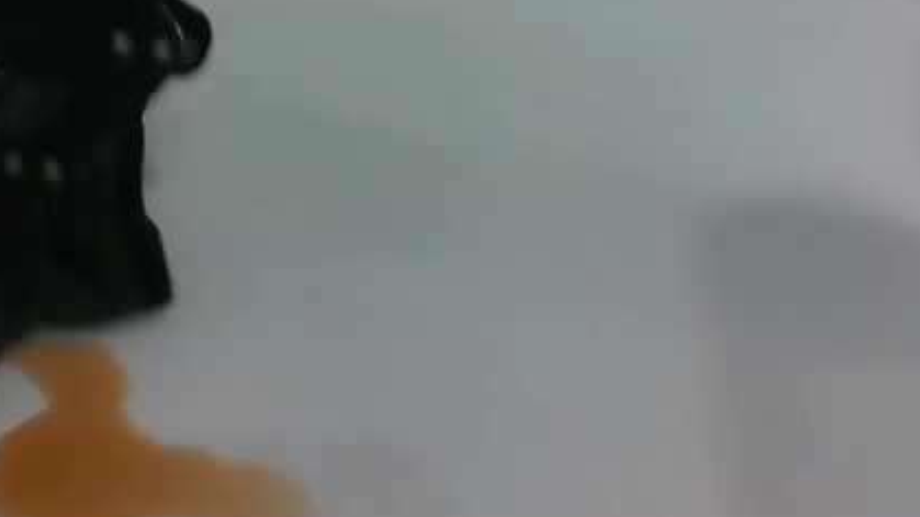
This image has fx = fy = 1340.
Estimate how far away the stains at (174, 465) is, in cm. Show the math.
Real size ≈ 7.2 cm
Edges: (18, 426), (314, 501)
Apparent size = √((314 - 18)² + (501 - 426)²) = 305 px
Distance = focal length · real size / apparent size = 1340 · 7.2 / 305 = 31.6 cm
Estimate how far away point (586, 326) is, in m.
0.363
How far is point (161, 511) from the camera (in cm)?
30.4
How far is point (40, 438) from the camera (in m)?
0.318
